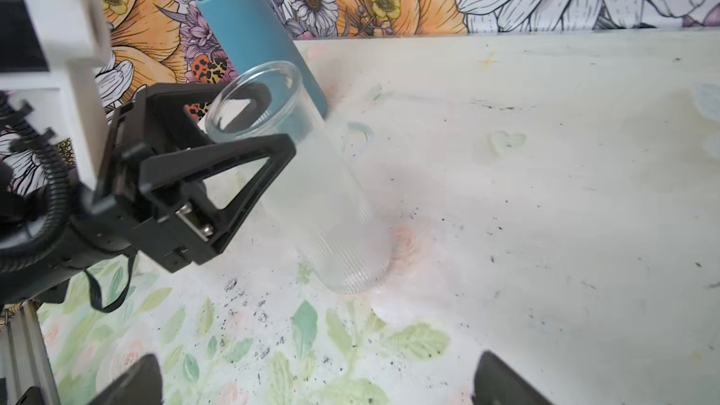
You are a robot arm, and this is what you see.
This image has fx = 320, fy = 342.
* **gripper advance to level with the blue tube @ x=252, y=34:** 0.365 m
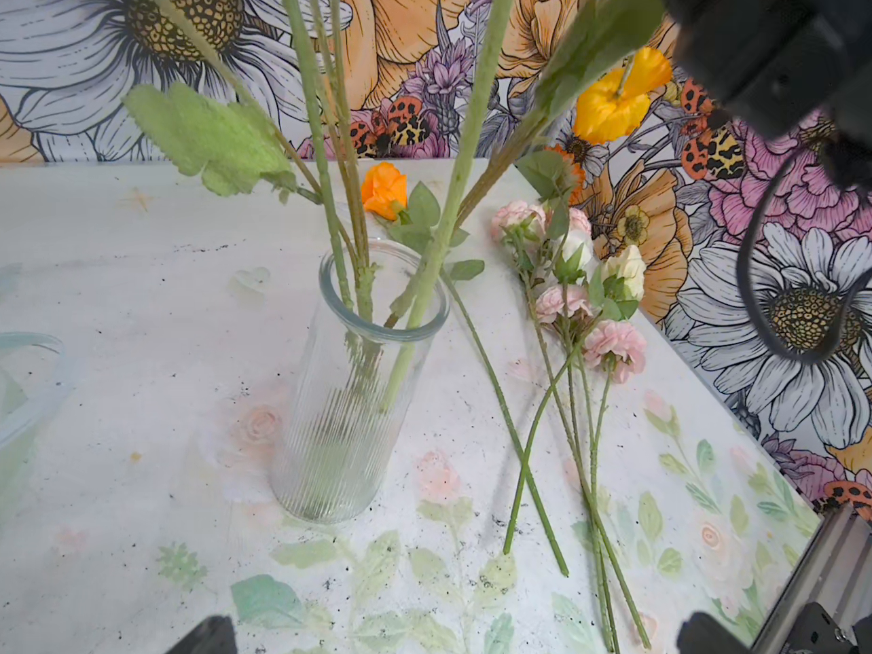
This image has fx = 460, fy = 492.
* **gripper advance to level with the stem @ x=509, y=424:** 0.346 m
